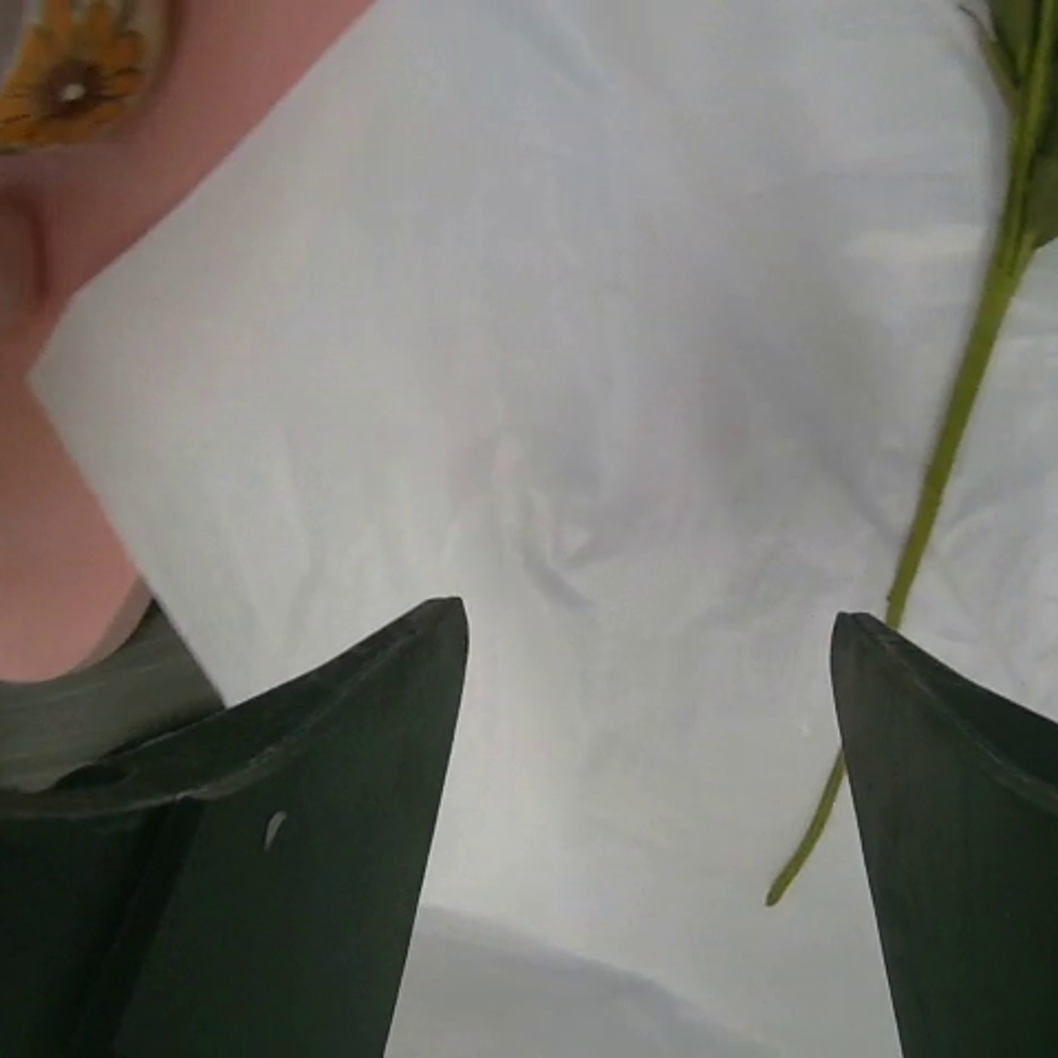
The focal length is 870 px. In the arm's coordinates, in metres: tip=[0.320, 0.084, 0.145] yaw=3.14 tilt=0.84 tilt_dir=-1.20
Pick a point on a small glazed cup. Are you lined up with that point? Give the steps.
Small glazed cup: at (47, 71)
Where the gripper would land if lowered vertically: (806, 548)
Gap right in the picture ~ -0.201 m
Gap up in the picture ~ 0.136 m
Picture right, in the arm's axes = (cos(yaw), sin(yaw)) = (cos(3.14), sin(3.14)) = (-1.000, 0.002)
Picture up, in the arm's axes = (-sin(yaw), cos(yaw)) = (-0.002, -1.000)
Move = gap right * picture right + gap up * picture up = -0.201 * (-1.000, 0.002) + 0.136 * (-0.002, -1.000) = (0.201, -0.136) m
Goal = tip + move = (0.320, 0.084) + (0.201, -0.136) = (0.521, -0.052) m
Length of the move = sqrt(0.201**2 + (-0.136)**2) = 0.243 m
Lined up (within 0.02 m)? 0.243 >= 0.02, so no
